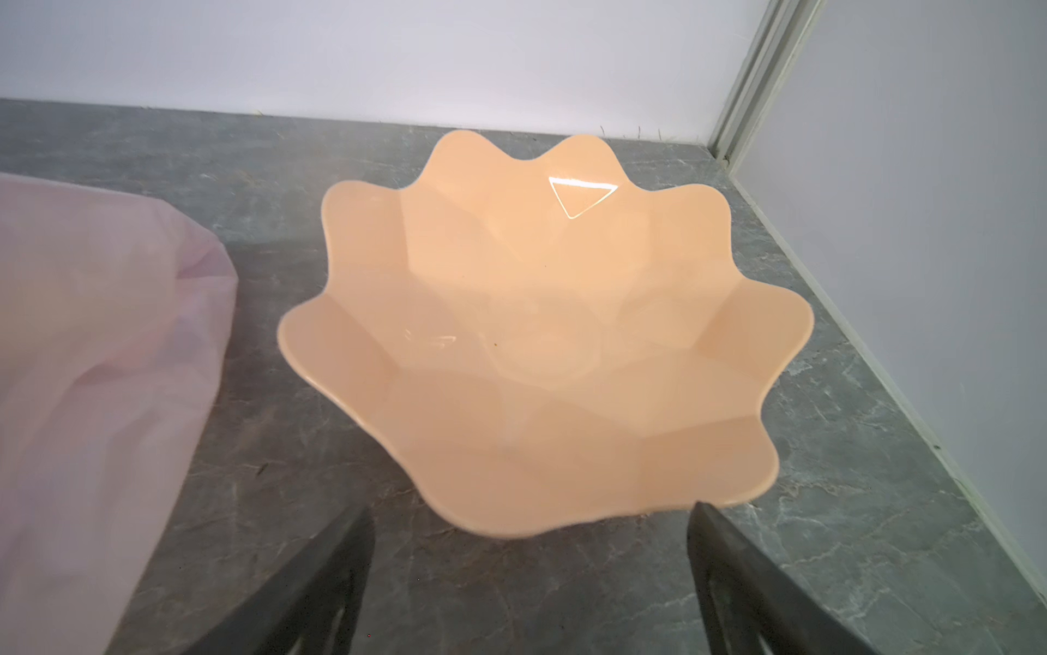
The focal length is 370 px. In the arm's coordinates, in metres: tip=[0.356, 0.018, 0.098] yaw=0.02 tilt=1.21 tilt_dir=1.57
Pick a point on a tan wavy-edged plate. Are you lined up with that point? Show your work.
Tan wavy-edged plate: at (538, 339)
Spot straight below the gripper: (512, 589)
Error right in the image ≈ 0.010 m
Error up in the image ≈ 0.116 m
Image right, in the arm's axes = (cos(yaw), sin(yaw)) = (cos(0.02), sin(0.02)) = (1.000, 0.020)
Image up, in the arm's axes = (-sin(yaw), cos(yaw)) = (-0.020, 1.000)
Move = error right · image right + error up · image up = 0.010 · (1.000, 0.020) + 0.116 · (-0.020, 1.000) = (0.008, 0.116) m
Goal = tip + move = (0.356, 0.018) + (0.008, 0.116) = (0.364, 0.134) m
Length of the move = √(0.008² + 0.116²) = 0.116 m
Lined up (within 0.02 m)? 0.116 ≥ 0.02, so no
